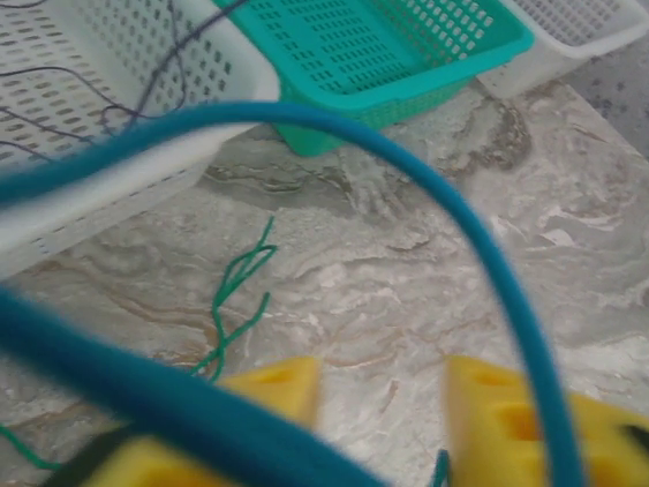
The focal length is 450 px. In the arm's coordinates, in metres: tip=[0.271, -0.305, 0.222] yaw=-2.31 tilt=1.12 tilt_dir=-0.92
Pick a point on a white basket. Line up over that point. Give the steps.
White basket: at (106, 25)
Where the gripper would land: (256, 482)
Gap right in the picture ≈ -0.165 m
Gap up in the picture ≈ 0.288 m
Picture right, in the arm's axes = (cos(yaw), sin(yaw)) = (cos(-2.31), sin(-2.31)) = (-0.674, -0.739)
Picture up, in the arm's axes = (-sin(yaw), cos(yaw)) = (0.739, -0.674)
Move = gap right × picture right + gap up × picture up = -0.165 × (-0.674, -0.739) + 0.288 × (0.739, -0.674) = (0.324, -0.072) m
Goal = tip + move = (0.271, -0.305) + (0.324, -0.072) = (0.595, -0.377) m
Length of the move = √(0.324² + (-0.072)²) = 0.332 m
Lined up already (within 0.02 m)? 0.332 ≥ 0.02, so no
